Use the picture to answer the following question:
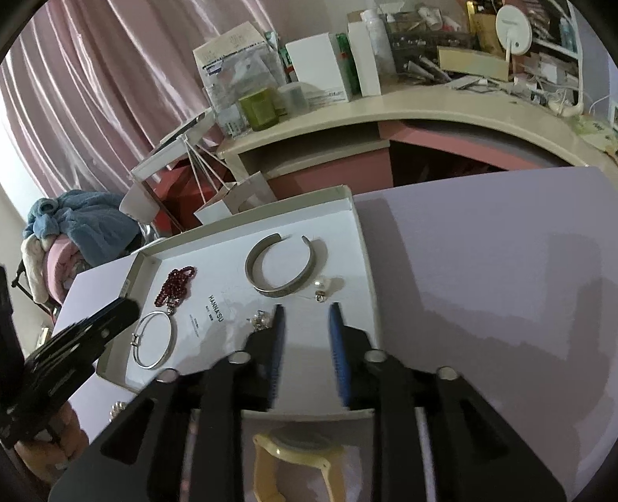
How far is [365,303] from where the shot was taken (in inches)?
6.59

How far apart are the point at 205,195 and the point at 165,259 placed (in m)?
0.315

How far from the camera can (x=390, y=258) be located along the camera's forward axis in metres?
0.186

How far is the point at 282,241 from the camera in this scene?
0.764 ft

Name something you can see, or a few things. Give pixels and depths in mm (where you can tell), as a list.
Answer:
- shallow white tray [367,251]
- silver cuff [282,266]: 214 mm
- yellow watch [300,462]
- thin silver bangle [155,341]
- pearl earring [322,288]: 188 mm

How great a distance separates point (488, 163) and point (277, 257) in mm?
447

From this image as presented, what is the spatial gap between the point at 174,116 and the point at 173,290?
0.852 metres

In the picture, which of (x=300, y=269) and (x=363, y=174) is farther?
(x=363, y=174)

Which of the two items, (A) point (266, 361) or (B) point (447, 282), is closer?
(A) point (266, 361)

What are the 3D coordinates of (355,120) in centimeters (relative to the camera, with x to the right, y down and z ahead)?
(9.6, -26.9, 44.0)

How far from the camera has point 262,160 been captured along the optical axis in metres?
0.585

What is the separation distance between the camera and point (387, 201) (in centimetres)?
22.7

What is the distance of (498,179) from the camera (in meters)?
0.196

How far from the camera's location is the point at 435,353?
0.129 metres

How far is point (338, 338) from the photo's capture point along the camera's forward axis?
0.092 metres

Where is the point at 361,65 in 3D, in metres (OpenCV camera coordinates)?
(0.124, -0.435, 0.433)

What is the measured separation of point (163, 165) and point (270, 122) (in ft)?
0.922

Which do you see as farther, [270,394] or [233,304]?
[233,304]
